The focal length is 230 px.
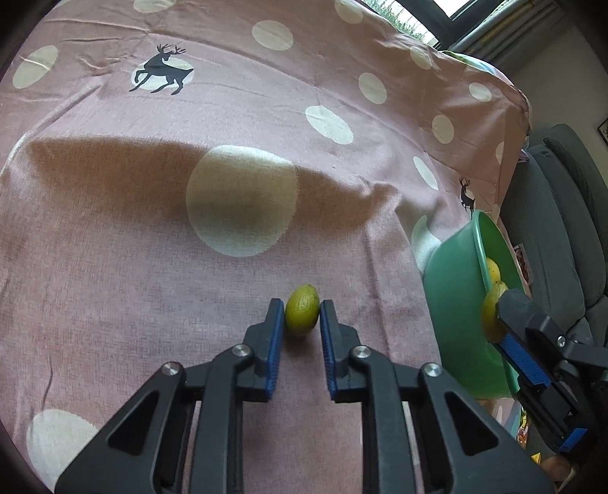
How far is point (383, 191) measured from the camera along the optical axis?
168mm

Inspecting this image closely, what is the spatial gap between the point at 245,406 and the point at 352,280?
0.099 m

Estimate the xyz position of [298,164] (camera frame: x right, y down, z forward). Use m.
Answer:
(-0.004, -0.051, 0.136)

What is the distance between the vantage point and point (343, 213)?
0.153m

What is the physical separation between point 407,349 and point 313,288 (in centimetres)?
7.2

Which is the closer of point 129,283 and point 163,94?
point 129,283

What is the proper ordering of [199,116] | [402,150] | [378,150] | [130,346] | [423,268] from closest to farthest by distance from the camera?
[130,346] < [199,116] < [423,268] < [378,150] < [402,150]

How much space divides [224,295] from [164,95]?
158mm

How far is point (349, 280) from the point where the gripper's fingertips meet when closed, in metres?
0.036

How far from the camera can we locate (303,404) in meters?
0.103

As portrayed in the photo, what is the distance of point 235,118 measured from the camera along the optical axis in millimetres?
149

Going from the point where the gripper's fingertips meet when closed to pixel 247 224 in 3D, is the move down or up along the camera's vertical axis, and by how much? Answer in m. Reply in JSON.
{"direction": "up", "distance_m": 0.049}

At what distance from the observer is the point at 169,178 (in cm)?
10.2

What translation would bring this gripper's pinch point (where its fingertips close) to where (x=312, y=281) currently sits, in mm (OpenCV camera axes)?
(5, -15, 9)

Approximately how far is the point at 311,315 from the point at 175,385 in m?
0.072

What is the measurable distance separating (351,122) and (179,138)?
0.761 ft

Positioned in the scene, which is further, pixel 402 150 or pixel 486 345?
pixel 402 150

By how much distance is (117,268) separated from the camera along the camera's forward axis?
8.6 centimetres

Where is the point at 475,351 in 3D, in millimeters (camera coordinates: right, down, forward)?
(115, 69, 115)

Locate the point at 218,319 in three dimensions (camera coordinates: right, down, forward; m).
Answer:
(-0.042, 0.035, 0.105)

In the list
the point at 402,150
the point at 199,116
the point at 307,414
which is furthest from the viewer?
the point at 402,150

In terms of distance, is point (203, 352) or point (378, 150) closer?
point (203, 352)

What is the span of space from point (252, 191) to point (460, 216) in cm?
39.9

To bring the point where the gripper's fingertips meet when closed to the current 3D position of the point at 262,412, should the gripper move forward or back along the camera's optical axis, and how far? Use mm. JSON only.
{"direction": "back", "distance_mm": 38}

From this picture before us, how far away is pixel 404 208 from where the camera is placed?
0.174m

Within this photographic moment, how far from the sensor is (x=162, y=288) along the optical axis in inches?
3.80

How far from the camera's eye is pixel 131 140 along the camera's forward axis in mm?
86
